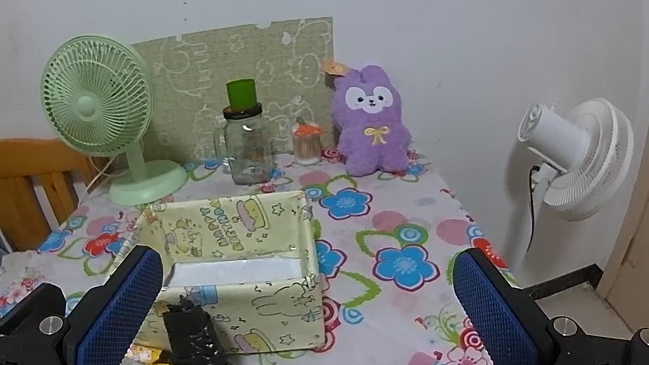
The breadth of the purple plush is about 0.124 m.
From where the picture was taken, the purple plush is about 0.632 m away.
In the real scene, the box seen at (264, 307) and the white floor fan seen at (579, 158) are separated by 0.707 m, point to point.
